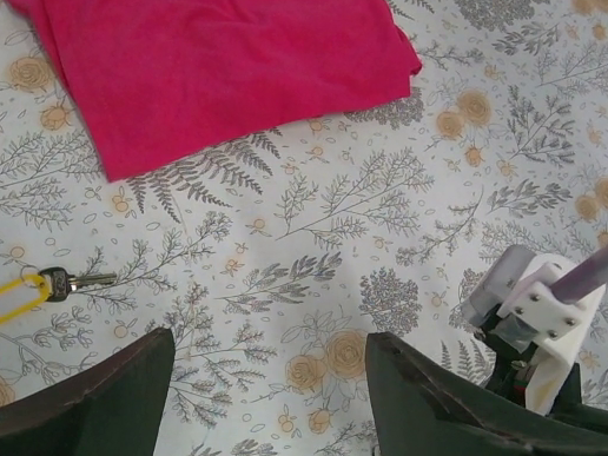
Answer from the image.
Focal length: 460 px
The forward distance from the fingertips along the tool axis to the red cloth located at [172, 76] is 26.7 centimeters.
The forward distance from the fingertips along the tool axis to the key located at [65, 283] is 12.3 centimeters.
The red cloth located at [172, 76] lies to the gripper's left.
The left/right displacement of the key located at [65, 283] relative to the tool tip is 14.5 centimeters left.
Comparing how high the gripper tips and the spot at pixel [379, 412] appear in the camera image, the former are higher.
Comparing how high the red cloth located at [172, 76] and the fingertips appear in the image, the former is higher.
